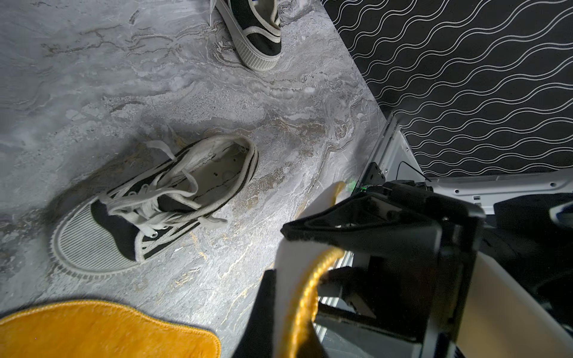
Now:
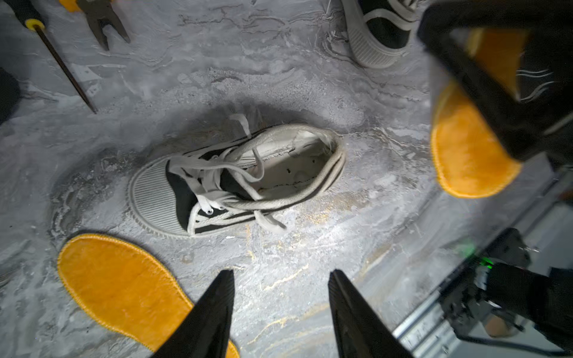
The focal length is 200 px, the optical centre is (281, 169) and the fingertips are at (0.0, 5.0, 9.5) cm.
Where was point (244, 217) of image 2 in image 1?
[189, 226]
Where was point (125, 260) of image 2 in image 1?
[70, 319]
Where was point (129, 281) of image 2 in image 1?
[83, 335]
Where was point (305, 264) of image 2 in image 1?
[250, 242]
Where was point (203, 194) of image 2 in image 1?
[145, 222]
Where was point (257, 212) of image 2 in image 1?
[200, 218]
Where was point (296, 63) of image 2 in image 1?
[195, 77]
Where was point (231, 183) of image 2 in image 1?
[171, 204]
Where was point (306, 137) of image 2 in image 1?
[223, 142]
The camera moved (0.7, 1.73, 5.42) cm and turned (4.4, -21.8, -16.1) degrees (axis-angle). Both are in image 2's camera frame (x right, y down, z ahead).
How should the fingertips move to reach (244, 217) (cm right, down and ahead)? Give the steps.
Same point in image 1: (189, 226)
Lens distortion: small, but non-square pixels can throw off triangulation
Depth by eye ≈ 20.6 cm
Right of the camera ≈ -3.8 cm
Down from the camera ≈ 4.6 cm
From the fingertips = (right, down, depth) - fingertips = (-3.8, 4.6, 20.6) - (0.0, 5.0, 9.5) = (-3.8, -0.4, 11.1) cm
Between the fingers? no
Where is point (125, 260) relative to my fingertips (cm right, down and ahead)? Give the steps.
Same point in image 1: (70, 319)
Lens distortion: small, but non-square pixels can throw off triangulation
Depth by eye ≈ 21.7 cm
Right of the camera ≈ -17.0 cm
Down from the camera ≈ 9.3 cm
From the fingertips = (right, down, depth) - fingertips = (-17.0, 9.3, 21.7) - (0.0, 5.0, 9.5) = (-17.0, 4.3, 12.2) cm
Between the fingers? no
